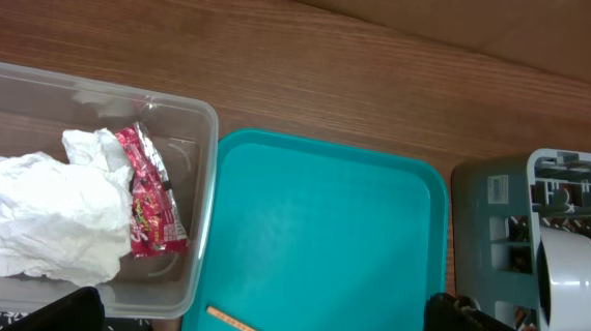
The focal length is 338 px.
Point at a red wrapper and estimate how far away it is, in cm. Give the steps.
Pixel: (148, 197)
Endpoints: (142, 127), (161, 253)
Size in pixels = sqrt((161 - 142)^2 + (253 - 127)^2) = 127 px
Physical size ≈ 13.2 cm
Distance = focal length * physical size / size in pixels = 338 * 13.2 / 127 = 35.1 cm
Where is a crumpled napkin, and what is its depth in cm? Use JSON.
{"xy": [42, 211], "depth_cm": 32.8}
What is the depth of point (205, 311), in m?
0.363
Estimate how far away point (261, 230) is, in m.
0.388
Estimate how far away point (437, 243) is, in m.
0.423
